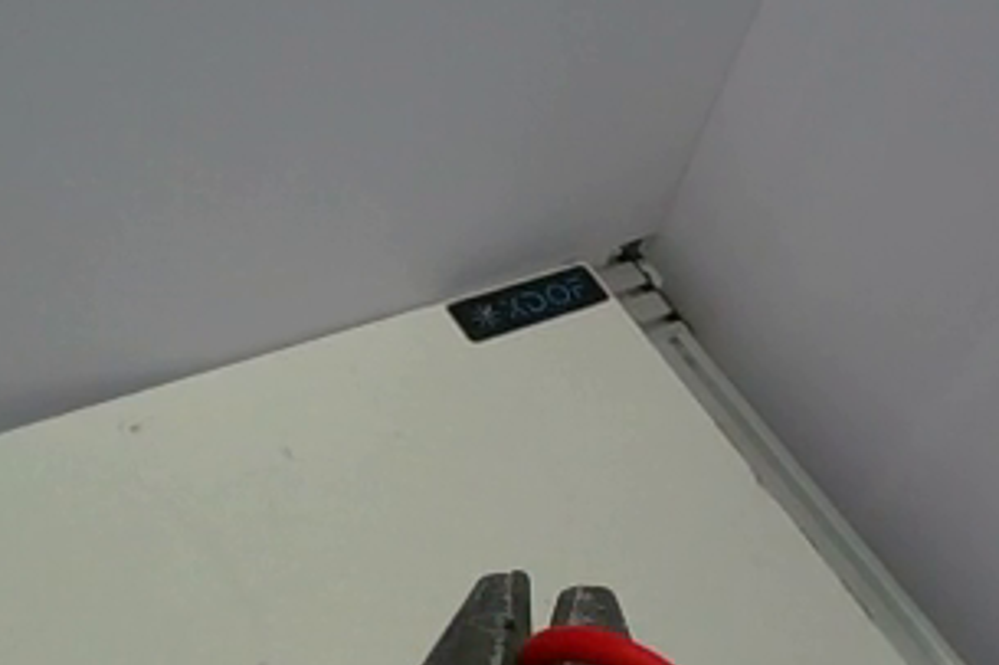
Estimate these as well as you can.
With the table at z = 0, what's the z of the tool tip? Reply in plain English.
The drop is 462 millimeters.
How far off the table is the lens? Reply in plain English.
The camera is at 588 millimeters.
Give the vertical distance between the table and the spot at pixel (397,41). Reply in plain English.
Its height is 200 millimeters.
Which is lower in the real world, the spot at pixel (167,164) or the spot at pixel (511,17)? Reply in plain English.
The spot at pixel (167,164) is lower.
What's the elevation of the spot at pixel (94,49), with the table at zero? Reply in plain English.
It's 220 millimeters up.
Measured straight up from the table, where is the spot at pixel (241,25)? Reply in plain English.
Its height is 222 millimeters.
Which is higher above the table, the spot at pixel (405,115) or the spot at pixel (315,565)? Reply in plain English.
The spot at pixel (405,115) is higher.
